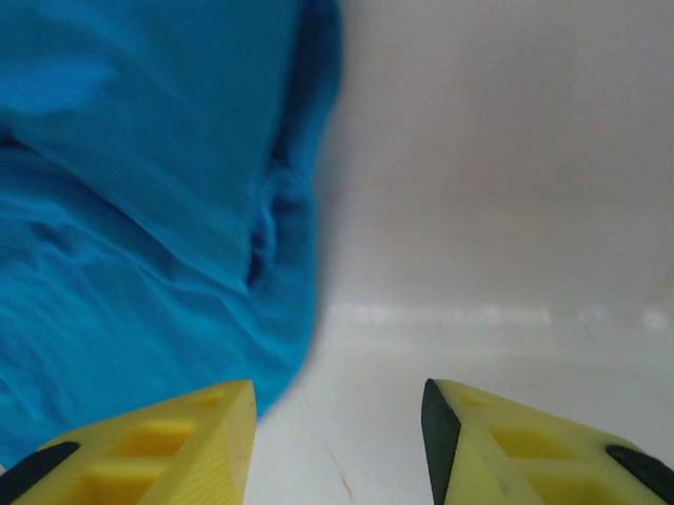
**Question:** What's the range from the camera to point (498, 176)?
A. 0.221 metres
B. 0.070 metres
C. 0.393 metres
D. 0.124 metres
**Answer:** D

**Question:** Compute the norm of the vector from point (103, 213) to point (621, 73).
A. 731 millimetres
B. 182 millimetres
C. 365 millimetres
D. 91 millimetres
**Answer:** B

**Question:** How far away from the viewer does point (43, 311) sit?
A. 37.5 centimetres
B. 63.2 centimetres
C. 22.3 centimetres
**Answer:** C

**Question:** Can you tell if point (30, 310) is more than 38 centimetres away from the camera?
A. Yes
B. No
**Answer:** B

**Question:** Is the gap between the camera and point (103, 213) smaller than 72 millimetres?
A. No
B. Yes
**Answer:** A

